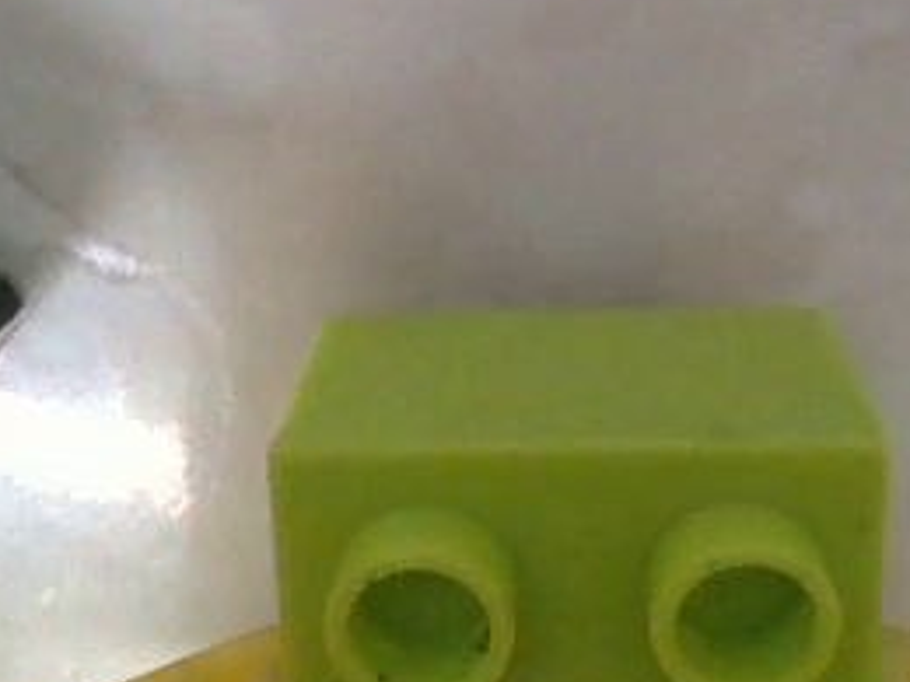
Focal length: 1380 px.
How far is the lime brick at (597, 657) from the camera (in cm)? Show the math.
Physical span ≈ 3.2 cm
Edges: (288, 657), (876, 657)
Span in pixels = 876 − 288 = 588 px
Distance from the camera = focal length × physical span ÷ span in pixels = 1380 × 3.2 ÷ 588 = 7.5 cm
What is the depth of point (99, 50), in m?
0.092
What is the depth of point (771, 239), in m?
0.094
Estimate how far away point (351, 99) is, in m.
0.092
